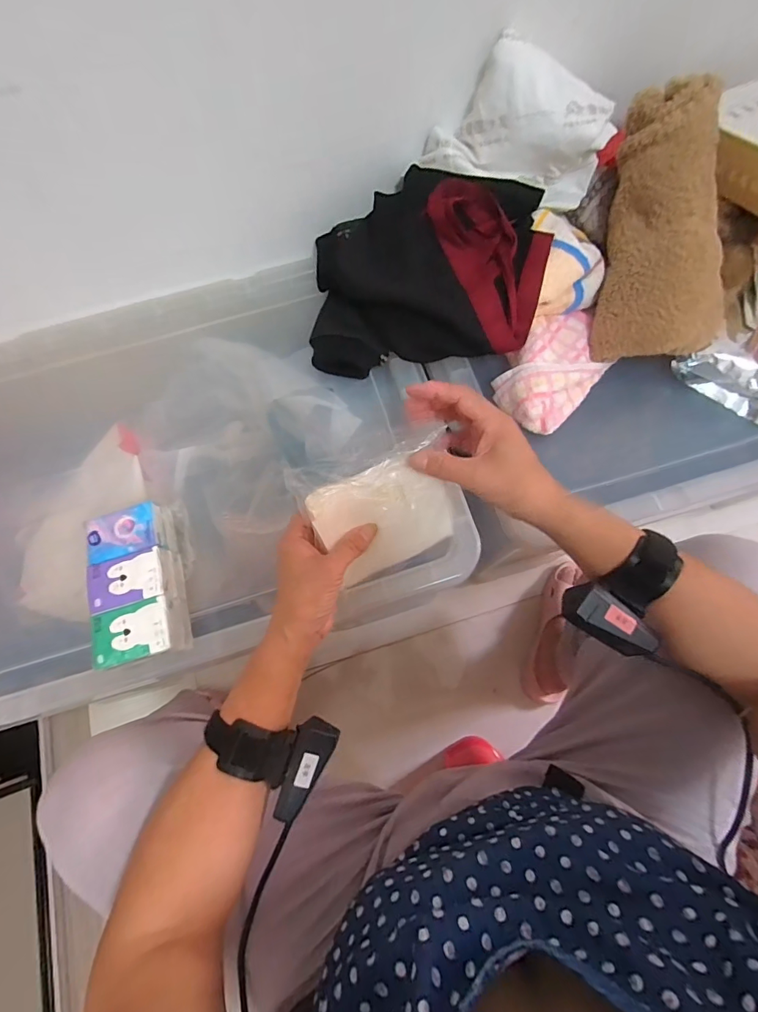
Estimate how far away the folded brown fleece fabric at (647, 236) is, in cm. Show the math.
Opposite edges: (671, 80), (671, 356)
True size ≈ 30.1 cm
Size in the image = 356 - 80 = 276 px
Focal length ≈ 440 px
Distance = focal length * true size / size in the image = 440 * 30.1 / 276 = 48.0 cm
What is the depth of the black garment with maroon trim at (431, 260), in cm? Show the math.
Opposite edges: (316, 271), (545, 271)
True size ≈ 27.3 cm
Size in the image = 545 - 316 = 229 px
Distance = focal length * true size / size in the image = 440 * 27.3 / 229 = 52.5 cm
